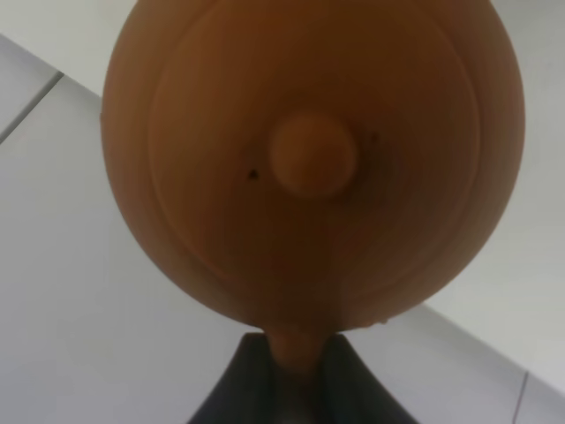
The distance between the lens and the point at (510, 245) is two hundred eighty-five millimetres.
The camera is separated from the point at (124, 248) by three hundred eighty-three millimetres.
Going straight from the point at (530, 72) to the point at (75, 132) covers two hundred ninety-four millimetres.
The Euclidean distance from the point at (549, 29) to the point at (552, 271) measures one hundred forty-four millimetres.
The z-distance from the camera to the point at (552, 271) is two hundred eighty-three millimetres.
As the crow flies, the point at (124, 248) to the point at (39, 27) is one hundred fifty-three millimetres.
The distance between the lens and the point at (39, 27) is three hundred sixteen millimetres.
The camera's distance to the point at (549, 29) comes out to one hundred eighty-seven millimetres.
